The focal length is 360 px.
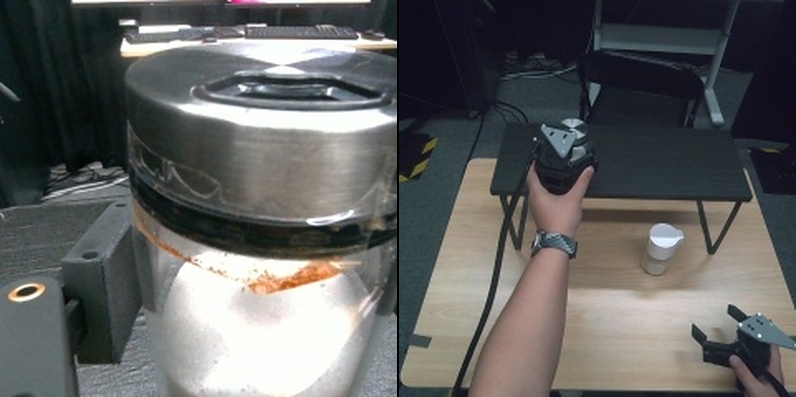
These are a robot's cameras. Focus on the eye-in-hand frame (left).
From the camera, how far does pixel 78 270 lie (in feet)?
0.244

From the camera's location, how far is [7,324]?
0.207ft

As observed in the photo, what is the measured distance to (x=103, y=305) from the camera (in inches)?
3.03

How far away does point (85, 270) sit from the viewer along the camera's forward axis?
0.244 feet
